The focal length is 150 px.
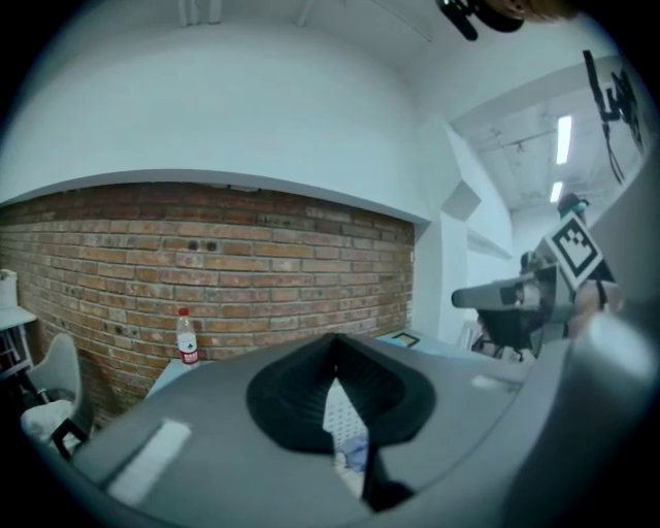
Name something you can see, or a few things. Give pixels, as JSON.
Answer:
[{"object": "basket mesh", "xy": [339, 413]}]

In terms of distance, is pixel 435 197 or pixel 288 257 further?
pixel 435 197

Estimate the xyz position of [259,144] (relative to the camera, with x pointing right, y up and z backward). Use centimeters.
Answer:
(-24.5, 38.4, -43.3)

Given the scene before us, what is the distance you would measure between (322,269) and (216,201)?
508 millimetres

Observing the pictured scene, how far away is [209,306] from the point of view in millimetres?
471

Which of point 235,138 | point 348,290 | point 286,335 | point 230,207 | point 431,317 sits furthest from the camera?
point 431,317

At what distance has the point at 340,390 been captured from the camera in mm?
402

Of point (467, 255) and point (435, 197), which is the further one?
point (467, 255)

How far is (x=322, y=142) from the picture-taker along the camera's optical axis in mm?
533

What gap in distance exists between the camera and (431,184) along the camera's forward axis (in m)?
0.809

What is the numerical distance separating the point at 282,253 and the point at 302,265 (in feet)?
0.321

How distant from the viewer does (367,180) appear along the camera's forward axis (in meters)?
0.618

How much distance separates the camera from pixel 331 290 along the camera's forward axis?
0.685 m

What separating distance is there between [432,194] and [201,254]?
1.194 metres

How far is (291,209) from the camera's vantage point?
0.617 metres

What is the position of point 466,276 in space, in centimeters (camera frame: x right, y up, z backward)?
(96.7, -13.8, -90.4)

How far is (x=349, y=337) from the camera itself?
0.099 meters

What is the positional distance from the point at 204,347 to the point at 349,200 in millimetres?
829
